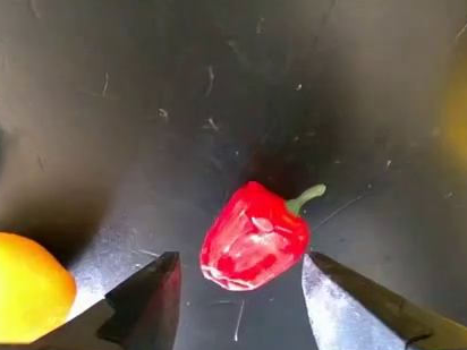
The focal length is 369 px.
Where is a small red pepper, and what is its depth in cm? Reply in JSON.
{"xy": [253, 240], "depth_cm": 10.2}
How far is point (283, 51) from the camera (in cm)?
10.5
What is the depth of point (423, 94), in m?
0.10
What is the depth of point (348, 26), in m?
0.10
